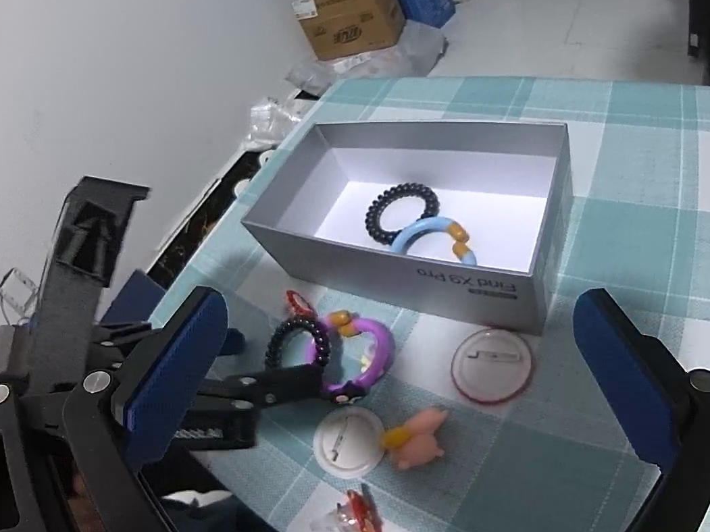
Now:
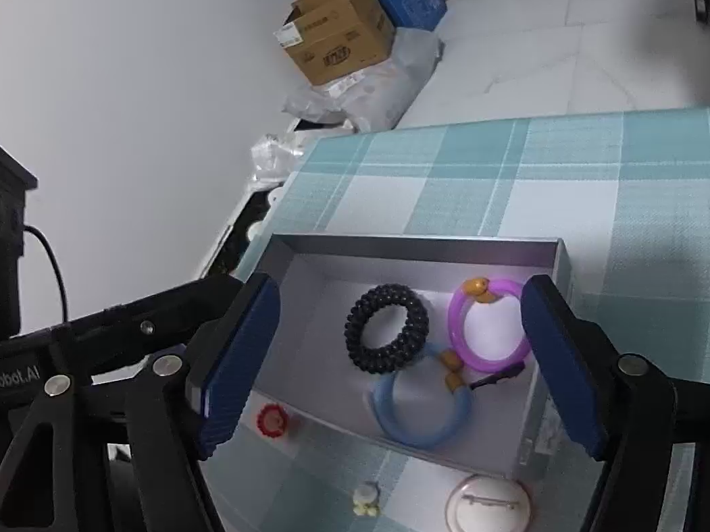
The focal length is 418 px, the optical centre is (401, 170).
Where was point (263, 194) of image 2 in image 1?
[255, 155]
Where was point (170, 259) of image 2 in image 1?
[155, 201]
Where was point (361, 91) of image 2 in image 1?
[365, 71]
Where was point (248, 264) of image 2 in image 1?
[268, 171]
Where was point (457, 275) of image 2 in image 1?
[472, 169]
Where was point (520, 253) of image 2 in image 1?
[531, 139]
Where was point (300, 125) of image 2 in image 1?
[301, 95]
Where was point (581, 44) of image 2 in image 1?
[577, 61]
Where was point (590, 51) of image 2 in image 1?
[585, 68]
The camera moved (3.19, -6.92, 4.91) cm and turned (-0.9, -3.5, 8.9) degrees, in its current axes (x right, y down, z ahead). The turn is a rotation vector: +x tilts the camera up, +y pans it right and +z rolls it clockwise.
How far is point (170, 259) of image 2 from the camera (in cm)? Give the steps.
Match in image 1: (155, 201)
Lens distortion: too large to triangulate
Depth by eye: about 92.2 cm
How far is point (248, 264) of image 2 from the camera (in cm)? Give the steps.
Match in image 1: (268, 171)
Lens distortion: too large to triangulate
Depth by eye: about 34.0 cm
